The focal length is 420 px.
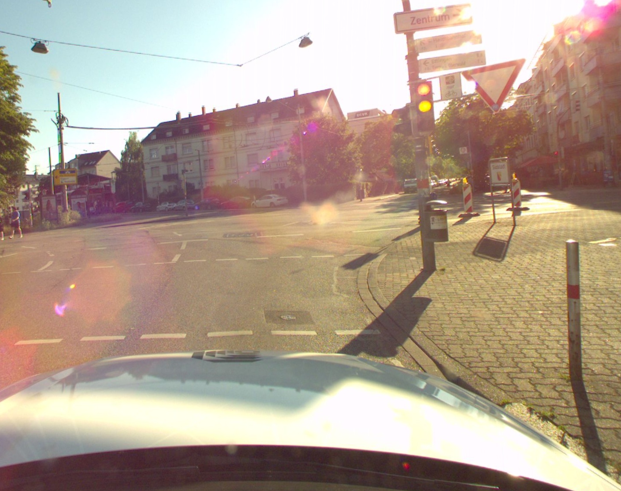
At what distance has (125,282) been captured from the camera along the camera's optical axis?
7067mm

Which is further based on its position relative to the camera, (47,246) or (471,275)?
(47,246)

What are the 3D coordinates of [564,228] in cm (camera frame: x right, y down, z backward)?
(567, -49, -1125)

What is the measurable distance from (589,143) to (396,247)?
35.3 metres

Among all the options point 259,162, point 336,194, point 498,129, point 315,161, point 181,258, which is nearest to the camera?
point 181,258

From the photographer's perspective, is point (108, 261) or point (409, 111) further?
point (108, 261)

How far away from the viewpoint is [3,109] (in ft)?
79.7

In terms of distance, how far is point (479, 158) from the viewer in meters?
43.8

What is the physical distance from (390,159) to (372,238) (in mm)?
70878

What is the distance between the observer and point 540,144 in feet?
217

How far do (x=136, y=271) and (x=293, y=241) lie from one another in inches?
191

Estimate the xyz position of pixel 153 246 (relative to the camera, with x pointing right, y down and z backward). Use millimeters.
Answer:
(-4716, 70, -11865)

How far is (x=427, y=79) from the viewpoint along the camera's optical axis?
724cm

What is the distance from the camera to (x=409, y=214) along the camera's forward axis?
19.4 meters

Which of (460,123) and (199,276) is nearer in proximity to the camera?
(199,276)

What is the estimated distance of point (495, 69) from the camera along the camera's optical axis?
6.85 metres

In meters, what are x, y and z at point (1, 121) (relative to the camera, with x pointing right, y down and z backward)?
(-23.61, -9.14, -27.05)

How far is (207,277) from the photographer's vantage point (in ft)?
24.2

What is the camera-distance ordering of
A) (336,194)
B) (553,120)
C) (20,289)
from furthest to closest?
(553,120)
(336,194)
(20,289)

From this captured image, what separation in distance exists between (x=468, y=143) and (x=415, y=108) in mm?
40087

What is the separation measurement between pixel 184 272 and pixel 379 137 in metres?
79.2

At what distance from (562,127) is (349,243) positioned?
5107 cm

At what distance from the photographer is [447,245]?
9928 mm
